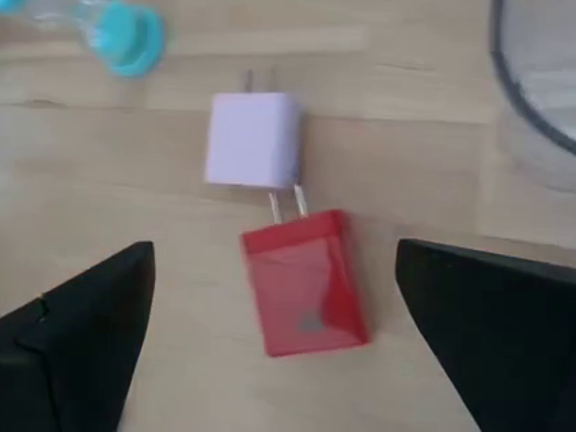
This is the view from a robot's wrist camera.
To center on the red block at pixel column 309, row 281, the arm must translate right.
Moving straight along its axis, the tool tip reaches the level of the red block at pixel column 309, row 281 after 59 millimeters.
The gripper is lined up with the pale pink block at pixel column 256, row 140 once it moves 3 millimeters to the left and 5 millimeters up.
In the gripper's forward direction, the gap from the tips to the pale pink block at pixel column 256, row 140 measures 98 millimeters.
